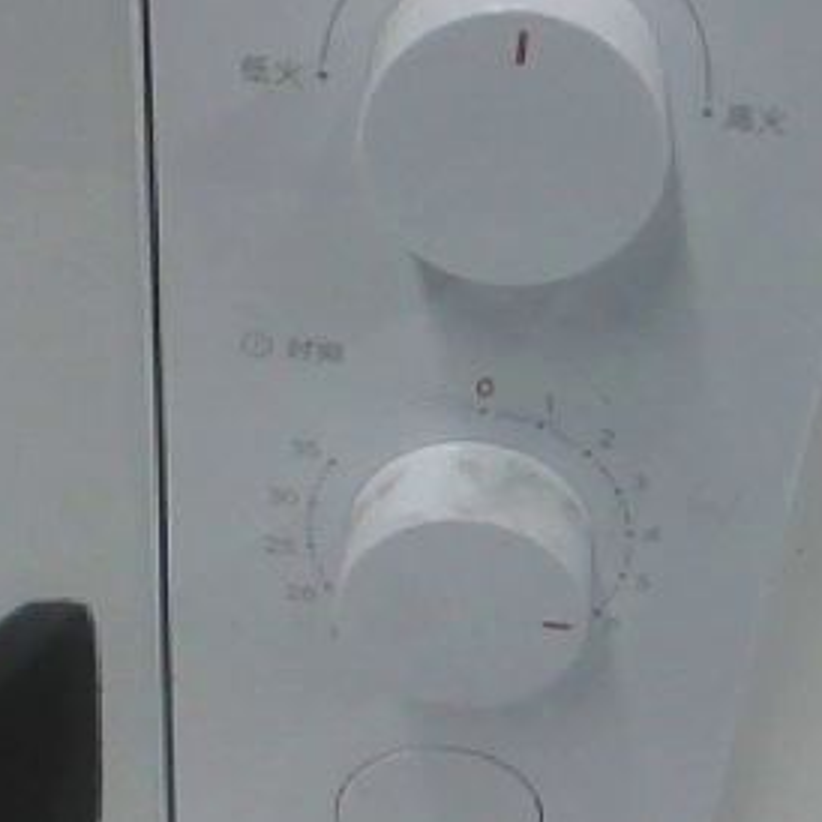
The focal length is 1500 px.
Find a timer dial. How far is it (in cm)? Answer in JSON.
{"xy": [469, 574], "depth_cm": 20.4}
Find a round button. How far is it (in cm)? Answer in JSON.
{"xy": [445, 817], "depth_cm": 25.4}
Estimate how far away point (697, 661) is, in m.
0.235
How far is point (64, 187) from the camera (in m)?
0.192
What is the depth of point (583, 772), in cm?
24.8
